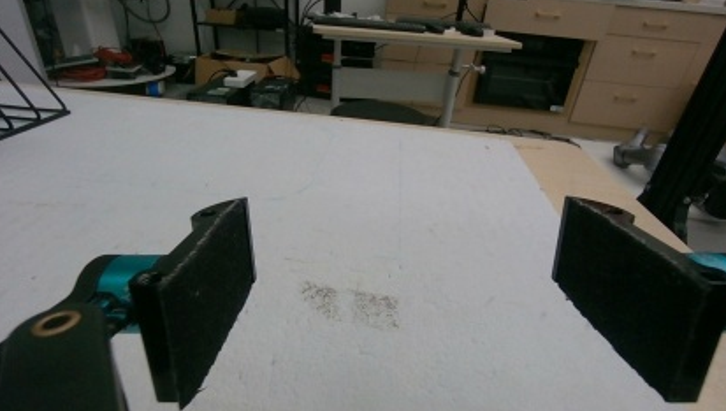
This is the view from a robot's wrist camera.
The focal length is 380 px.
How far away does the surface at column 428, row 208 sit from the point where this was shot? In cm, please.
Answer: 28.9 cm
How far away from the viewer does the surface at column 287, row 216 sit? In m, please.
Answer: 0.262 m
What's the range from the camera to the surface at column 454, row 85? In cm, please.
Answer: 188.0 cm
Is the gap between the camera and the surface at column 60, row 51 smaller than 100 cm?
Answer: nope
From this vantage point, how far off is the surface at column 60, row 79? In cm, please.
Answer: 237.5 cm
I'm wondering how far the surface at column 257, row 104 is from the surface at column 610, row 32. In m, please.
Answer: 2.092 m
